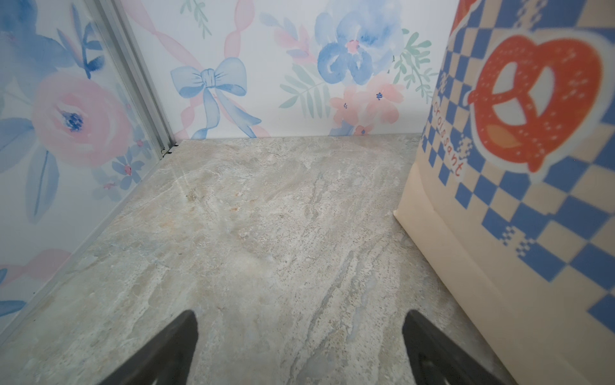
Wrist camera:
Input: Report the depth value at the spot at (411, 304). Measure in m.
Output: 0.183 m
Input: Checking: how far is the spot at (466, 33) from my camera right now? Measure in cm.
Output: 13.2 cm
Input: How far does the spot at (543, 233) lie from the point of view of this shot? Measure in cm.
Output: 10.1 cm
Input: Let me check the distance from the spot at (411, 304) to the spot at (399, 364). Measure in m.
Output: 0.047 m
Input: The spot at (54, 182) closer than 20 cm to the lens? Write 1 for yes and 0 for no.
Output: 0
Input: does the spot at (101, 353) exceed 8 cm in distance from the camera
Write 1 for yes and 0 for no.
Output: 1
